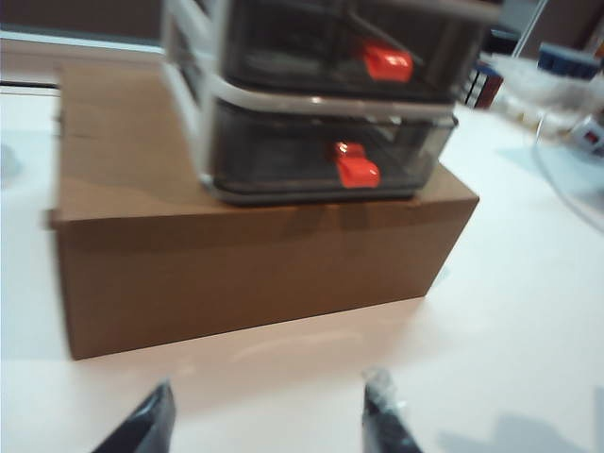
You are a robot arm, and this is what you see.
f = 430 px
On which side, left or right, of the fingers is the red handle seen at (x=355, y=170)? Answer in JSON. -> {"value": "right"}
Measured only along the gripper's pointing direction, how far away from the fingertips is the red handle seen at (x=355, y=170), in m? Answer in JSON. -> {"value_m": 0.142}
